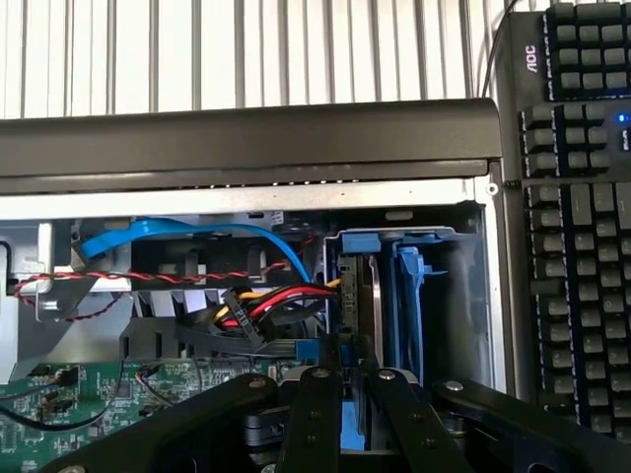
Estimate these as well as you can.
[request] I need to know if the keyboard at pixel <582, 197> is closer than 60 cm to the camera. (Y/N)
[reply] Y.
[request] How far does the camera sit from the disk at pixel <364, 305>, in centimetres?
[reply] 17.9 cm.
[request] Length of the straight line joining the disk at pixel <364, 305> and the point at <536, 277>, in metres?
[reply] 0.198 m.
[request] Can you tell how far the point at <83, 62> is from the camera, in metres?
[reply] 0.359 m.
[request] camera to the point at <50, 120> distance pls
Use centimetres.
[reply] 17.4 cm.
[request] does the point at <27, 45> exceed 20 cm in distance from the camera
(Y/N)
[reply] Y.
